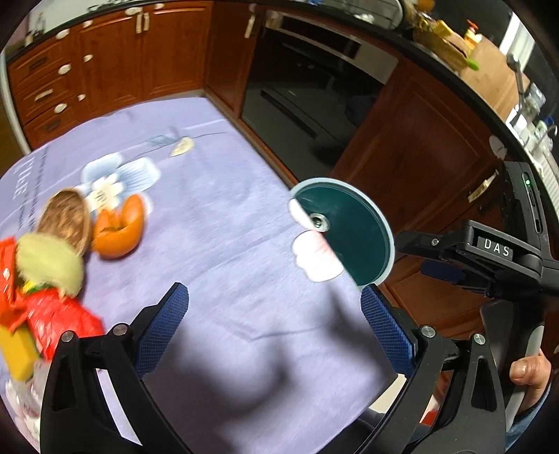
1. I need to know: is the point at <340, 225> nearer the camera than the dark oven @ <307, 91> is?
Yep.
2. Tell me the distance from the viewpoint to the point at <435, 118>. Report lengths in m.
About 0.342m.
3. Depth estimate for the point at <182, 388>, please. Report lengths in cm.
About 14.4cm.
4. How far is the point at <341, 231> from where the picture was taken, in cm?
About 50.3cm.
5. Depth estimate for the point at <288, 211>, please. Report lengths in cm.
About 27.7cm.
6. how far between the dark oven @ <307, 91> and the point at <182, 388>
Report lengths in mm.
About 793mm.
